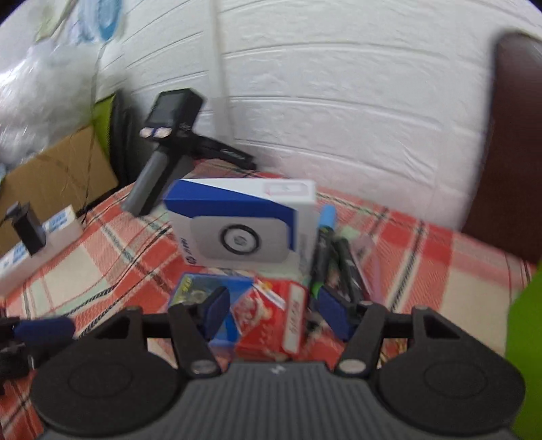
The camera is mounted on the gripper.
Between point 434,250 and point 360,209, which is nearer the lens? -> point 434,250
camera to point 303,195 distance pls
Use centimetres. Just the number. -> 17.1
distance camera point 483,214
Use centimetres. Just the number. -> 21.2
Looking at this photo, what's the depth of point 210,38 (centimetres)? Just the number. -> 29.1
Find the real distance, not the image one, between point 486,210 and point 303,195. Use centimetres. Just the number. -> 21.5
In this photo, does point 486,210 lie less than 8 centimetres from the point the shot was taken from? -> nope
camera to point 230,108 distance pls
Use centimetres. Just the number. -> 36.2
